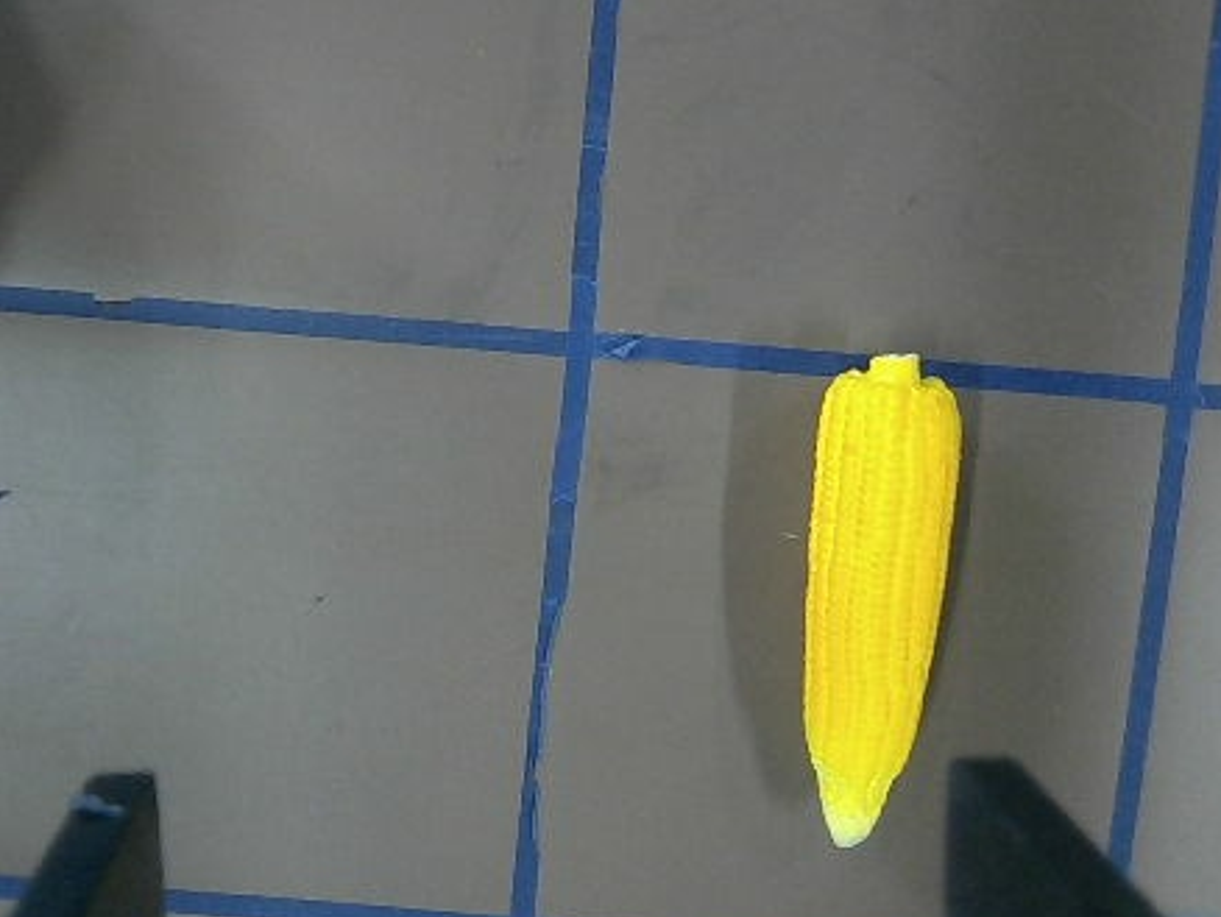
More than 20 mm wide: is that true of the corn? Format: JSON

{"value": true}

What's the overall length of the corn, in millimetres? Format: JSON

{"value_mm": 186}

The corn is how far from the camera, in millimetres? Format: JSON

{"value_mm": 456}

